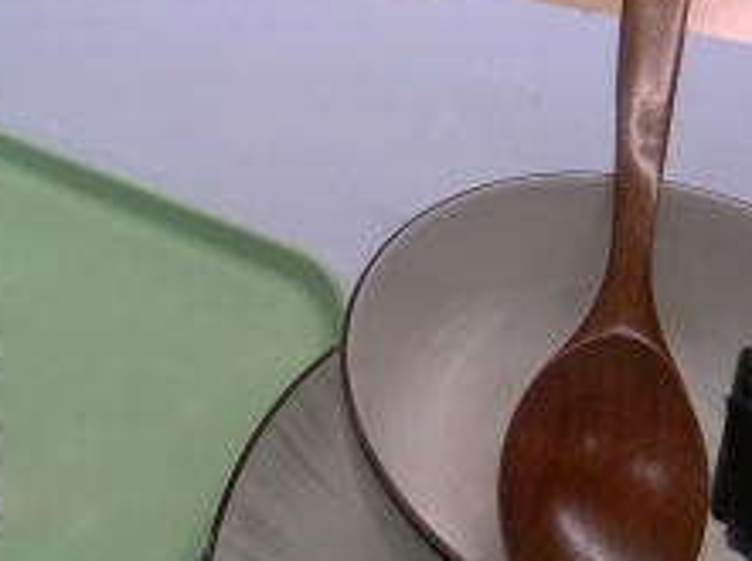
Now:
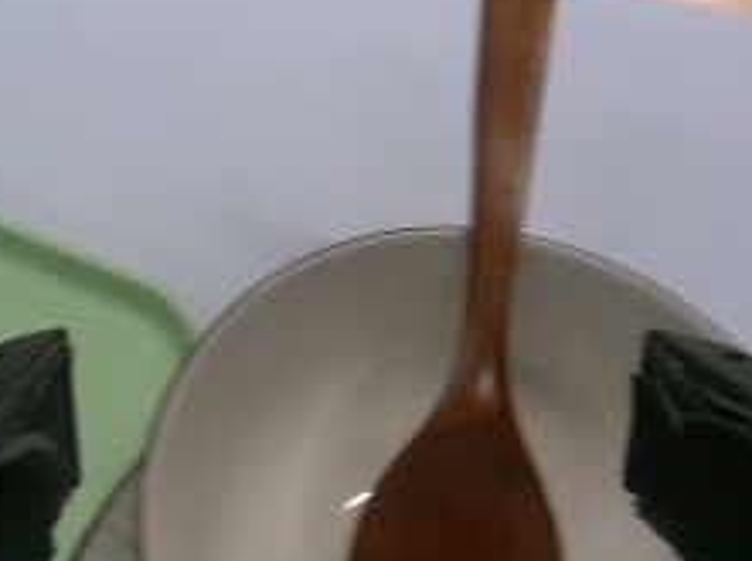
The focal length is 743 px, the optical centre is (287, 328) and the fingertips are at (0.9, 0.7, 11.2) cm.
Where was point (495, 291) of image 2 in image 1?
[639, 226]
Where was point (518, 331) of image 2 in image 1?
[659, 267]
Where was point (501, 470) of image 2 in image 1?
[646, 379]
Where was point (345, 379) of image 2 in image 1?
[491, 316]
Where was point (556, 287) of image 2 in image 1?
[696, 226]
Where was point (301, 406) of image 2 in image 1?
[449, 336]
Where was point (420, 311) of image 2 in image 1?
[563, 250]
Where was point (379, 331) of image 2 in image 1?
[527, 265]
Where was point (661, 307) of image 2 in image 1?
out of view
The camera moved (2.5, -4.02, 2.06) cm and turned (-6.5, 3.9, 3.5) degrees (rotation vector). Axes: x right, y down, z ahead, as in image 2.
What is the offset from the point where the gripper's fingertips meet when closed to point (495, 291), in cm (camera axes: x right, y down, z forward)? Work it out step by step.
In image 1: (639, 226)
Lens distortion: small
Without the rotation = (639, 226) rotated by (6.5, -3.9, -3.5) degrees = (577, 123)
Parallax in y = 123 - 291 = -168 px
Pixels from centre = 123 - 328 = -205 px
Depth = (focal length × move down - pixels from centre × move ahead) / parallax = (743 × (-4.02) - (-205) × 2.06) / (-168) = (-2986.86 - (-422.3)) / (-168) = -2564.56 / (-168) = 15.3 cm
Right of the camera = (x - centre x) × depth / focal length = (495 - 287) × 15.3 / 743 = 4.3 cm
Down from the camera = (y - centre y) × depth / focal length = (291 - 328) × 15.3 / 743 = -0.8 cm
From the fingertips = (right, down, depth) - fingertips = (4.3, -0.8, 15.3) - (0.9, 0.7, 11.2) = (3.4, -1.5, 4.1) cm
Is that point where the fingertips would close? no
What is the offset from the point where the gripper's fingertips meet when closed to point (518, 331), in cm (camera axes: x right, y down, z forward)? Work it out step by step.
In image 1: (659, 267)
Lens distortion: small
Without the rotation = (659, 267) rotated by (6.5, -3.9, -3.5) degrees = (597, 163)
Parallax in y = 163 - 331 = -168 px
Pixels from centre = 163 - 328 = -165 px
Depth = (focal length × move down - pixels from centre × move ahead) / parallax = (743 × (-4.02) - (-165) × 2.06) / (-168) = (-2986.86 - (-339.9)) / (-168) = -2646.96 / (-168) = 15.8 cm
Right of the camera = (x - centre x) × depth / focal length = (518 - 287) × 15.8 / 743 = 4.9 cm
Down from the camera = (y - centre y) × depth / focal length = (331 - 328) × 15.8 / 743 = 0.1 cm
From the fingertips = (right, down, depth) - fingertips = (4.9, 0.1, 15.8) - (0.9, 0.7, 11.2) = (4.0, -0.6, 4.6) cm
Is that point where the fingertips would close? no
